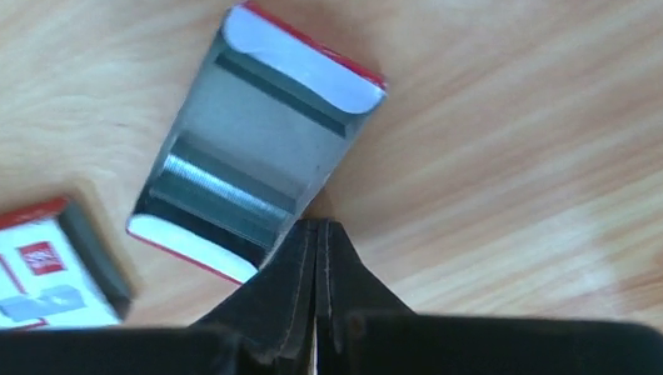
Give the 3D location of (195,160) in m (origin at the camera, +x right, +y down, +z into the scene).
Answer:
(-0.034, -0.007, 0.132)

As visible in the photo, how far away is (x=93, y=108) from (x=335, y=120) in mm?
61

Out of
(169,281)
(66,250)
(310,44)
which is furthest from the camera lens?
(169,281)

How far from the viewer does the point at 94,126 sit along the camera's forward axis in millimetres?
135

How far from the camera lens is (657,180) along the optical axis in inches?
5.62

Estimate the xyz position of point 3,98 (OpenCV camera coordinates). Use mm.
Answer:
(-82, -22, 131)

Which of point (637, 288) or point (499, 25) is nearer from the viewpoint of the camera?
point (499, 25)

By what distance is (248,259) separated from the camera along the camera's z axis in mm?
141

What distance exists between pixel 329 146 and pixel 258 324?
58mm

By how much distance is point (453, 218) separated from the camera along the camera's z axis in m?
0.15

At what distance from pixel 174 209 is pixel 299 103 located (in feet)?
0.14

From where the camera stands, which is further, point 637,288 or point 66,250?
point 637,288

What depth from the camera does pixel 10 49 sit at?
0.12 m

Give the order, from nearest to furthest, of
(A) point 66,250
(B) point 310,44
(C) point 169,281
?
1. (B) point 310,44
2. (A) point 66,250
3. (C) point 169,281

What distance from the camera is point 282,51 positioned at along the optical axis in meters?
0.12

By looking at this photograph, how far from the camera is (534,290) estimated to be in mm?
162

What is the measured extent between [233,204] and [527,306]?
0.10 m

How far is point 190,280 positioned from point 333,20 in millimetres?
88

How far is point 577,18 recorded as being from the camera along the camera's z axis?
121 mm

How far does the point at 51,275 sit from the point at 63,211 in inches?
0.74

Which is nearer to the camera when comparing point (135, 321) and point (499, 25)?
point (499, 25)

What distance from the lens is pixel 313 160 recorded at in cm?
13.1

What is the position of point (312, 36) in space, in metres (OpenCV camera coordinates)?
(-0.005, -0.035, 0.123)
